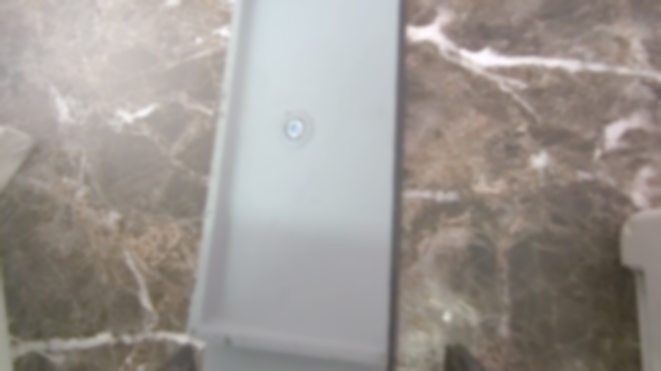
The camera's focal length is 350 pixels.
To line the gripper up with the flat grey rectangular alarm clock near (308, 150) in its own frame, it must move 0.056 m up.
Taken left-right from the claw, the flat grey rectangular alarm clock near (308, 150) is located 0.003 m left.
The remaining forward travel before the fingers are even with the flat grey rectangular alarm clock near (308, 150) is 0.009 m.
